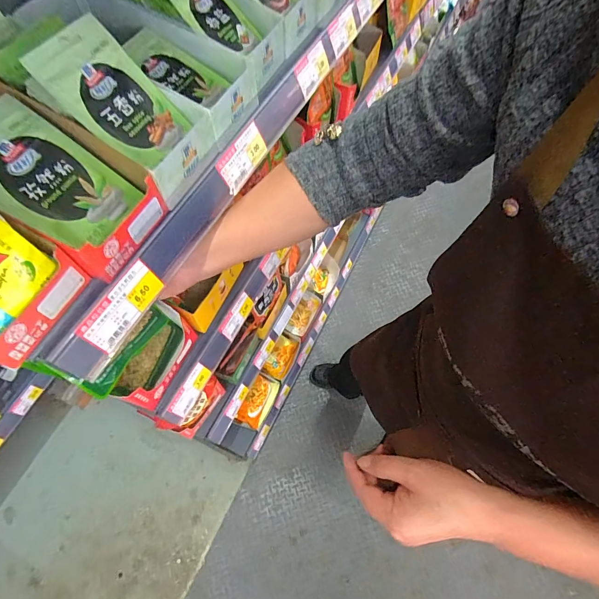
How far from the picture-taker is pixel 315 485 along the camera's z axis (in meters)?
1.205

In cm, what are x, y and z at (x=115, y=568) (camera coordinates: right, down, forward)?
(-58.5, 86.0, 108.4)

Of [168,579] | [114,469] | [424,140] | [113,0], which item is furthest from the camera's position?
[114,469]

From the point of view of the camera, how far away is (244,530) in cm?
113.6

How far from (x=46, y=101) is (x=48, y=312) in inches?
6.44

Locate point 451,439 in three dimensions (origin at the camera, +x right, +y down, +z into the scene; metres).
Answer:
(0.187, 0.172, 0.420)

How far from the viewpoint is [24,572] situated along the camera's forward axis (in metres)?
1.101

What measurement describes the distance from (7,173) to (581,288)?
39.4 centimetres

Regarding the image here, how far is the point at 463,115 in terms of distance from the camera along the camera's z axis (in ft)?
0.903

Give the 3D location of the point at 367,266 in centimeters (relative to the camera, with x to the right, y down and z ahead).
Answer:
(33.3, -15.7, 169.7)

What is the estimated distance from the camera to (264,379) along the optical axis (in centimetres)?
109.6

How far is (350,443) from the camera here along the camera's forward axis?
1270mm

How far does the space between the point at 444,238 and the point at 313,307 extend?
87.4 centimetres

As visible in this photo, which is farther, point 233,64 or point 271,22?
point 271,22

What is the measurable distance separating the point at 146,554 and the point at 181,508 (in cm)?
16.0

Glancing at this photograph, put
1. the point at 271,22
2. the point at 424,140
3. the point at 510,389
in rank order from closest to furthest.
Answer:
the point at 510,389 < the point at 424,140 < the point at 271,22

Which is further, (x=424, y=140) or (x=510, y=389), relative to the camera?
(x=424, y=140)

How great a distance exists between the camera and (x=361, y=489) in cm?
31.0

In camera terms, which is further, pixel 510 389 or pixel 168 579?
pixel 168 579

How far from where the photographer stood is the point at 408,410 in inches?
21.94

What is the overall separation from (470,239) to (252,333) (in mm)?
597

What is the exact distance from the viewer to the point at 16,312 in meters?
0.240

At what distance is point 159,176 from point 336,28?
0.393 meters
